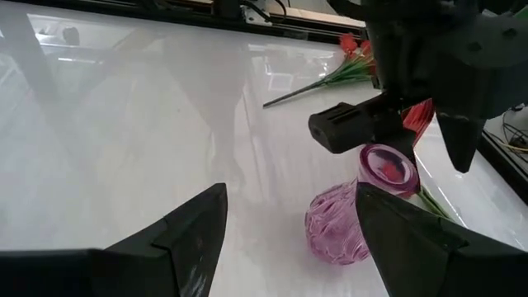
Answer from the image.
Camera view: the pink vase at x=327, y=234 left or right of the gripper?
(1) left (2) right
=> 2
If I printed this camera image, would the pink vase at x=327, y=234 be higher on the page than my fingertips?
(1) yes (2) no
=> 2
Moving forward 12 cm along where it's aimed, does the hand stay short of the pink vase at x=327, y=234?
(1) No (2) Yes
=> 1
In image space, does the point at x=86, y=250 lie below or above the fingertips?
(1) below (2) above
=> 1
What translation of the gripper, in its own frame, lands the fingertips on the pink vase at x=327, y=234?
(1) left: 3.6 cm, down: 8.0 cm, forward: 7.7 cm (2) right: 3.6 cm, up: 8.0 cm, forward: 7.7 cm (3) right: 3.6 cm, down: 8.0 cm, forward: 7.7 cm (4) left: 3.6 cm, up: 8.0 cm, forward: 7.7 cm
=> 3
